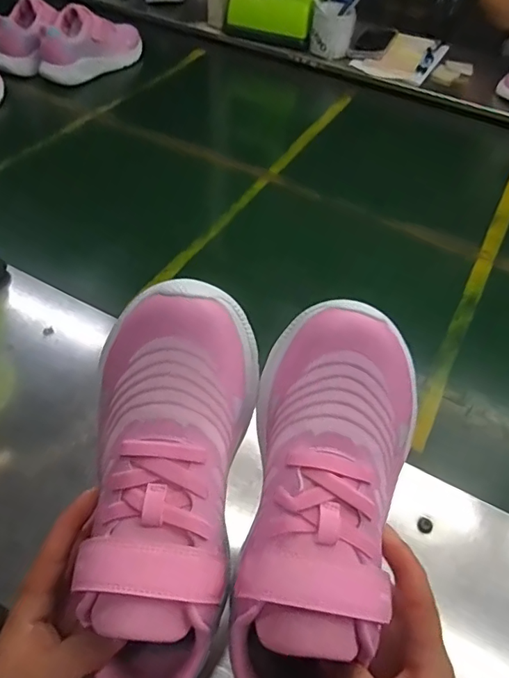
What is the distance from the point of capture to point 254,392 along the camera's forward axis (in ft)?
1.01

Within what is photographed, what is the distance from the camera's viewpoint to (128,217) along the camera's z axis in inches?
38.65

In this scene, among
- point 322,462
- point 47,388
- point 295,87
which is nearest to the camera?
point 322,462

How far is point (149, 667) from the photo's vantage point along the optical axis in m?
0.30

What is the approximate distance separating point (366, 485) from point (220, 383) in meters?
0.09

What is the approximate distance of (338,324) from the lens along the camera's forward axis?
27.5 centimetres

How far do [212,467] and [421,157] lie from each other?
0.98 meters

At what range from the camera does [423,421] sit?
525mm

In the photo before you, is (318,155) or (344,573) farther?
(318,155)

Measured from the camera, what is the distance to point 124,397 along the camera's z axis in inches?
10.75

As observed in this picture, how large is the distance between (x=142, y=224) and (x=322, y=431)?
33.00 inches

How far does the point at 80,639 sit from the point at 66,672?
1.6 cm

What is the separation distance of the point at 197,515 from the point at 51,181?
2.436 feet

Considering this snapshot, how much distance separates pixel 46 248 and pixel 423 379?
25.87 inches

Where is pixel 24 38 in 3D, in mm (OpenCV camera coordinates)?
(-409, -535, 890)

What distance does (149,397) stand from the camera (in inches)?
10.54

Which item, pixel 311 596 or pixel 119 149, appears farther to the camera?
pixel 119 149

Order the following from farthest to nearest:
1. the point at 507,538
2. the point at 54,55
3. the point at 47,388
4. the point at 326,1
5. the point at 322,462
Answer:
1. the point at 326,1
2. the point at 54,55
3. the point at 47,388
4. the point at 507,538
5. the point at 322,462

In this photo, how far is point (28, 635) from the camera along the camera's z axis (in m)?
0.27

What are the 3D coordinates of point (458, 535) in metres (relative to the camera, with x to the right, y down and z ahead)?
(0.170, 0.164, 0.417)

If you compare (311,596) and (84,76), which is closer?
(311,596)

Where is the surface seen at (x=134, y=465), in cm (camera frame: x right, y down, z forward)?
(-6.3, 6.6, 26.2)

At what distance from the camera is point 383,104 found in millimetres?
1009
